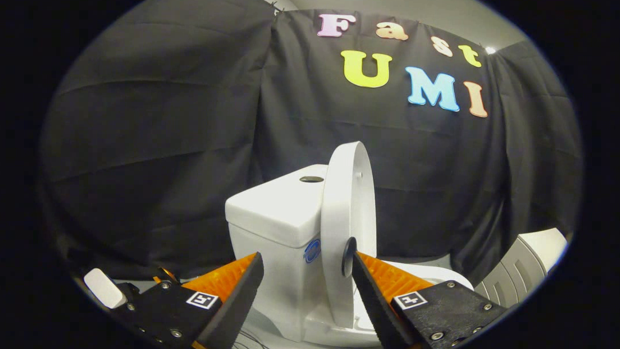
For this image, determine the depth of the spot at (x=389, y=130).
Somewhere near 949 millimetres.
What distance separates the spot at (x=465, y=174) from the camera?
857 millimetres from the camera.
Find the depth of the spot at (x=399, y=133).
936 millimetres or so.
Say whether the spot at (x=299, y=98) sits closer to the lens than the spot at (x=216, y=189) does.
No.
